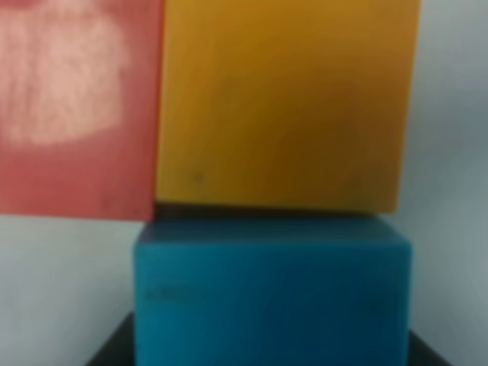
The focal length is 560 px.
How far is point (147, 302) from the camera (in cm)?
8.5
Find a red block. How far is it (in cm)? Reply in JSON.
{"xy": [47, 52], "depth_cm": 8.6}
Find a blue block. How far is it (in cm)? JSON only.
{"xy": [271, 317], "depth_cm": 8.7}
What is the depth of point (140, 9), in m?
0.086
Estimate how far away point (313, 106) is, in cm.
9.0
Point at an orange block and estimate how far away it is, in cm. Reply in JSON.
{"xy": [289, 61], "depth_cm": 8.8}
